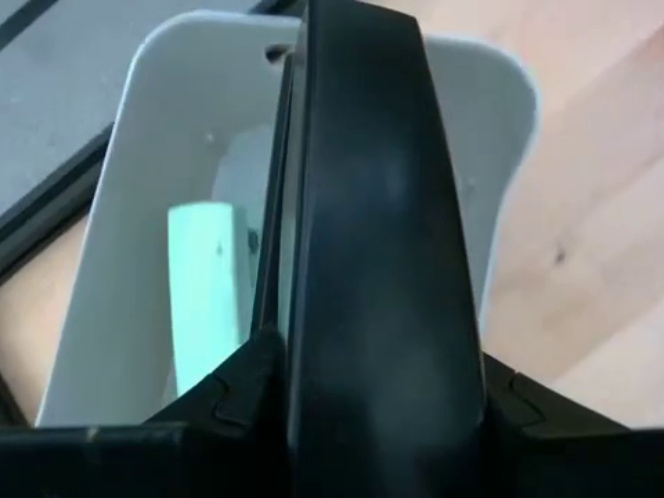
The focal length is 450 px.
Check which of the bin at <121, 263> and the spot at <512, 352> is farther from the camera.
the spot at <512, 352>
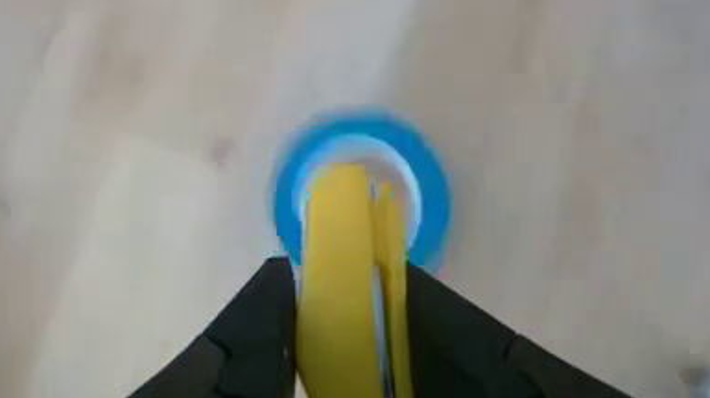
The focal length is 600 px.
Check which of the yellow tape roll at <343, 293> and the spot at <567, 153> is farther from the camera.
the spot at <567, 153>
